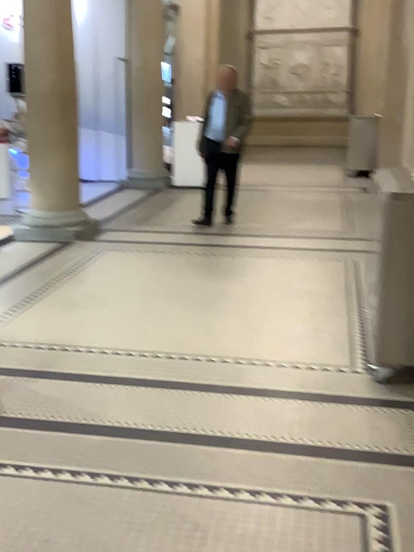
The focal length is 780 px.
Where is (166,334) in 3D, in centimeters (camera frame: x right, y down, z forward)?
(-26, 37, 489)

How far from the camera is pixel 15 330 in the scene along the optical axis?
489cm

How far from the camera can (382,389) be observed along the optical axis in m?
4.10

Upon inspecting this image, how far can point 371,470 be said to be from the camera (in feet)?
10.6

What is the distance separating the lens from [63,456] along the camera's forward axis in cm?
329

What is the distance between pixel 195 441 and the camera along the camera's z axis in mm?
3474

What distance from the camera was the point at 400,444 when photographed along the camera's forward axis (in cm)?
347

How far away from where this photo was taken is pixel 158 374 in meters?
4.26

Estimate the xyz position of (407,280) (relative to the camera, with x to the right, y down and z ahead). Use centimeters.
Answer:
(100, 2, 395)

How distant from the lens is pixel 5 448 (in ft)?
10.9

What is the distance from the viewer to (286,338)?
485 centimetres
